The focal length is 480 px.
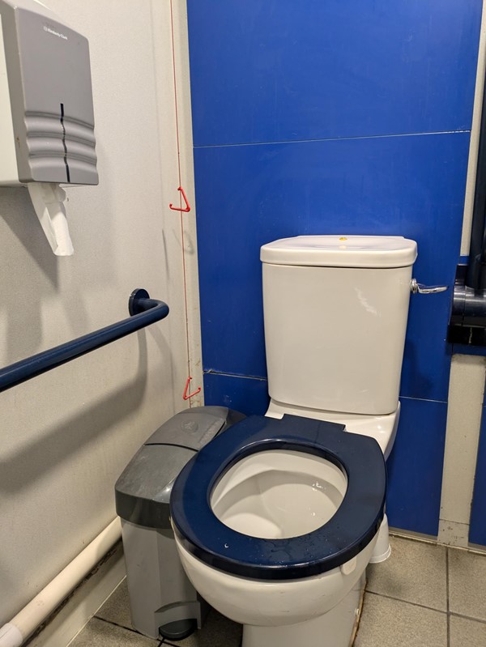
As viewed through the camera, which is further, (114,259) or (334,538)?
(114,259)

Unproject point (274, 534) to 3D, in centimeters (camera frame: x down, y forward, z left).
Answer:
(49, 111, -7)

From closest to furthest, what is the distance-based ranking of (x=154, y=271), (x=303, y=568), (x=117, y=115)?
(x=303, y=568) → (x=117, y=115) → (x=154, y=271)

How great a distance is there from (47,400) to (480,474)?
1107 millimetres

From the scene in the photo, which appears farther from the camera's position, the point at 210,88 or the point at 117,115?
the point at 210,88

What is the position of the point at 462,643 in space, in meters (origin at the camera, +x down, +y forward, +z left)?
(0.72, 1.08, -0.50)

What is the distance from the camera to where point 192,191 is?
4.70ft

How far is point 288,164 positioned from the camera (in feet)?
4.24

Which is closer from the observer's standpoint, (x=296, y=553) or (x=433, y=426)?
(x=296, y=553)

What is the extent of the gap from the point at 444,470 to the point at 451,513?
0.43 ft

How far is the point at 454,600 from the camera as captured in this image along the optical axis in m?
1.19

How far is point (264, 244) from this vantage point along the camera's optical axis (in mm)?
1373

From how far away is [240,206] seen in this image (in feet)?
4.50

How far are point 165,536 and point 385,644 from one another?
56 centimetres

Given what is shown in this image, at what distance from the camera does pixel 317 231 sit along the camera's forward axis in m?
1.31

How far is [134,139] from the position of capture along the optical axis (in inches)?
47.0

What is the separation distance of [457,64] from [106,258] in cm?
92

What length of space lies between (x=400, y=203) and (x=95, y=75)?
78cm

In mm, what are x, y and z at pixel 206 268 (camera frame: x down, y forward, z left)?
(-169, 1470, 113)

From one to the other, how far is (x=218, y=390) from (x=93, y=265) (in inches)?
24.9

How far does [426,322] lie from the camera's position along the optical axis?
4.10 feet

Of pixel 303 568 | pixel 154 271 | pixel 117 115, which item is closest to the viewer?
pixel 303 568

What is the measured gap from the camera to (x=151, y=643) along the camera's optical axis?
110 cm
